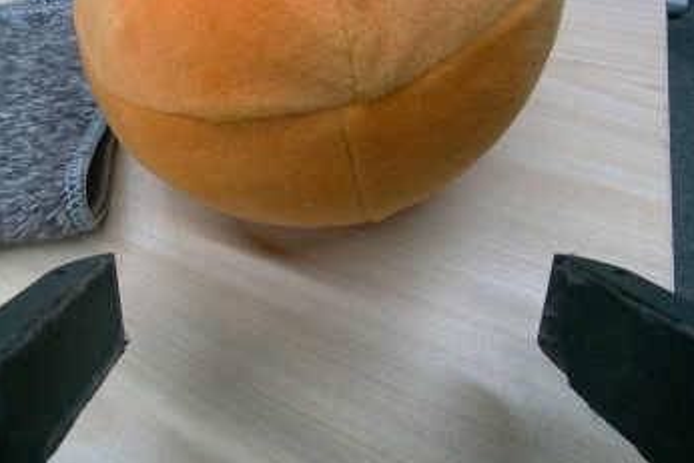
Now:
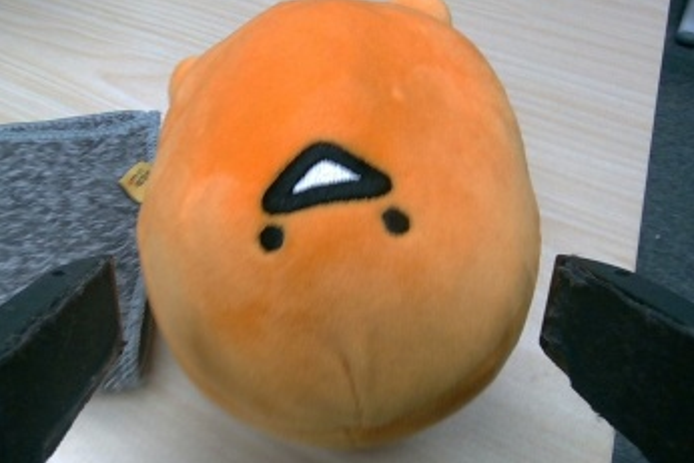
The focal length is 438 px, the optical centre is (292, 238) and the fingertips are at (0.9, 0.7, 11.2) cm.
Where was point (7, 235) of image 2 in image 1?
out of view
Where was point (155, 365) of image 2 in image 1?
[114, 217]
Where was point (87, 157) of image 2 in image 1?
[37, 30]
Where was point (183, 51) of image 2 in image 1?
out of view
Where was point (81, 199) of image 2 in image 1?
[28, 61]
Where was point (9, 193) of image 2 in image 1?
out of view
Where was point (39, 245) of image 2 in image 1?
out of view
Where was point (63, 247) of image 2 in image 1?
[4, 101]
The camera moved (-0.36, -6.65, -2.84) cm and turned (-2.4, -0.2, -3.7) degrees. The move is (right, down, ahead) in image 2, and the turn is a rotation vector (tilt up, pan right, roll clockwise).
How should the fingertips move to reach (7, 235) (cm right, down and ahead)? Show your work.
Match in image 1: out of view, so can't triangulate
Depth by eye ≈ 18.8 cm
Right of the camera ≈ -12.4 cm
Down from the camera ≈ -0.1 cm
Offset = (right, down, depth) − fingertips = (-12.4, -0.1, 18.8) − (0.9, 0.7, 11.2) = (-13.3, -0.8, 7.6) cm
Between the fingers? no
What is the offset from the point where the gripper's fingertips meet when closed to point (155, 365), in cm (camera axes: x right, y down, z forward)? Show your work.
Match in image 1: (114, 217)
Lens distortion: small
With the camera's turn undone = (114, 217) rotated by (2.4, 0.2, 3.7) degrees = (117, 187)
Parallax in y = 187 − 365 = -178 px
Pixels from centre = 187 − 238 = -51 px
Depth = (focal length × move down − pixels from centre × move ahead) ÷ parallax = (438 × (-6.65) − (-51) × (-2.84)) ÷ (-178) = (-2912.7 − 144.84) ÷ (-178) = -3057.54 ÷ (-178) = 17.2 cm
Right of the camera = (x − centre x) × depth ÷ focal length = (155 − 292) × 17.2 ÷ 438 = -5.4 cm
Down from the camera = (y − centre y) × depth ÷ focal length = (365 − 238) × 17.2 ÷ 438 = 5.0 cm
Offset = (right, down, depth) − fingertips = (-5.4, 5.0, 17.2) − (0.9, 0.7, 11.2) = (-6.3, 4.3, 6.0) cm
Between the fingers? no
